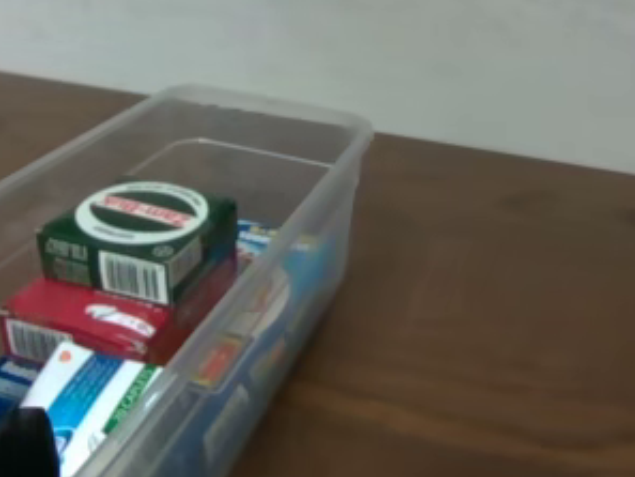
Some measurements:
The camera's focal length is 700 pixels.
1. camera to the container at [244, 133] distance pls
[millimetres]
I'd say 408 mm.
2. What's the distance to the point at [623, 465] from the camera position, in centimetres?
Close to 30.6 cm.
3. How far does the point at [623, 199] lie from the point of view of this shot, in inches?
It's roughly 20.8 in from the lens.
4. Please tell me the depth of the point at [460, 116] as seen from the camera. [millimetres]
I'd say 583 mm.
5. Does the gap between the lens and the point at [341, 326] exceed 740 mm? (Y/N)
N
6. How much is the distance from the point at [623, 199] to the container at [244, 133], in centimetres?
31.1 cm
